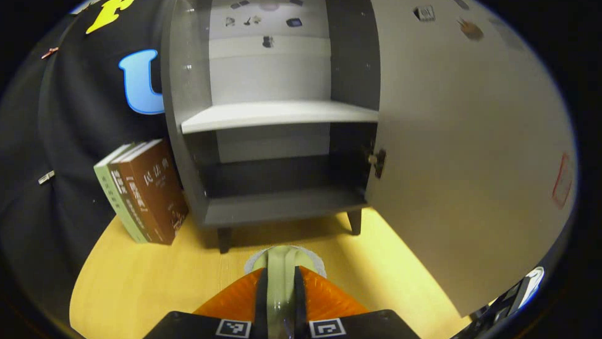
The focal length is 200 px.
Input: Find the distance between the smooth yellow wooden counter at (144, 280) and the camera. (Unit: centimetres) Answer in JSON.
Output: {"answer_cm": 27.9}
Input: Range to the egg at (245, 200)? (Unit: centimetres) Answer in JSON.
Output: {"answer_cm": null}
Input: Point to a cabinet. Answer in JSON.
Output: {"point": [275, 137]}
